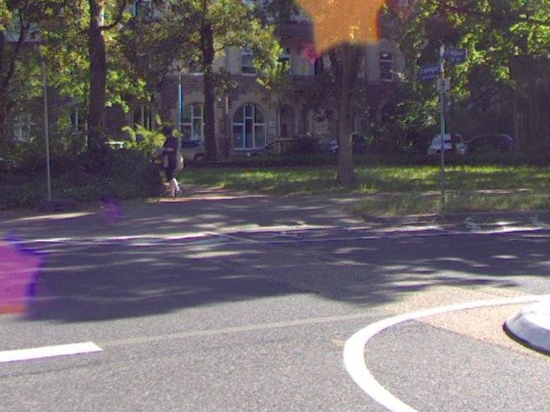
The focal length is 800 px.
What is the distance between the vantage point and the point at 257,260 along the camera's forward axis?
916cm

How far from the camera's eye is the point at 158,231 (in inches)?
483

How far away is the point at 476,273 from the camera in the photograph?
8619 mm

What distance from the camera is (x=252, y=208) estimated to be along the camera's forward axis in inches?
625

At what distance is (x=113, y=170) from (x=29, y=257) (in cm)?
1087

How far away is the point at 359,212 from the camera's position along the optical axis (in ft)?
54.1

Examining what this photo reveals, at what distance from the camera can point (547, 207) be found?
1832 centimetres

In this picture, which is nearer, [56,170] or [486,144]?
[56,170]

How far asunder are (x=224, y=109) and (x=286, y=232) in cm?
3884

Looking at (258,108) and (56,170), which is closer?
(56,170)

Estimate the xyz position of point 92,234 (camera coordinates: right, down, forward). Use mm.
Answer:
(-2705, 411, 11753)

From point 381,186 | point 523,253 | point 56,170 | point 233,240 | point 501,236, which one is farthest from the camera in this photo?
point 381,186

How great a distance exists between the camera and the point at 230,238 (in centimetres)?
1137

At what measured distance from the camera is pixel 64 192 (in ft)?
53.8

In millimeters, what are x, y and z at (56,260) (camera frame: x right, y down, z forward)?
(-2479, 592, 8998)

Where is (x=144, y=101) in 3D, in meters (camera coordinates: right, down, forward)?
(-9.36, -7.16, 56.64)

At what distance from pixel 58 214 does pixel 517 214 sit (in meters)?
8.90

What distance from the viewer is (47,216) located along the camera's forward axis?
14300 millimetres

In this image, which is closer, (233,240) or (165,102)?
(233,240)

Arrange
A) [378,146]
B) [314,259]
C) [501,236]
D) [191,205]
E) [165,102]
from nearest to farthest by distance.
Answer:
[314,259] < [501,236] < [191,205] < [378,146] < [165,102]

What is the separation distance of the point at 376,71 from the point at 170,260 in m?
49.1

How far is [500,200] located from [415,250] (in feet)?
27.5

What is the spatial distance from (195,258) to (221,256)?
13.3 inches
